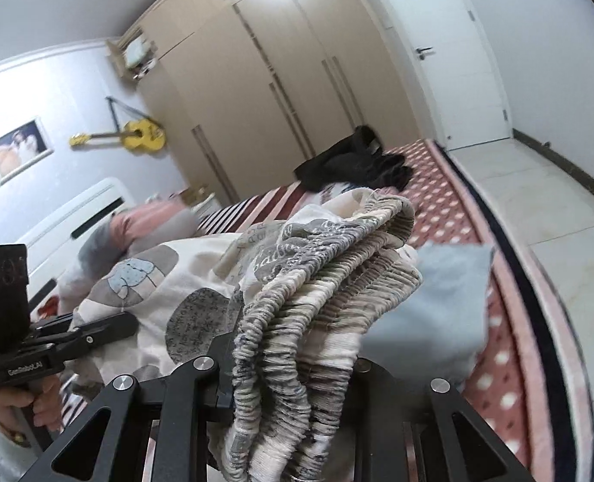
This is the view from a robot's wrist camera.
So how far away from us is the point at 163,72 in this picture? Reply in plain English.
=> That's 1814mm.
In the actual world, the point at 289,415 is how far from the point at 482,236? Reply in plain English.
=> My estimate is 533mm.
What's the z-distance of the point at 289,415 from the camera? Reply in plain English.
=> 63mm from the camera.
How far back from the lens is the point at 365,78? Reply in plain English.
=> About 1579mm.
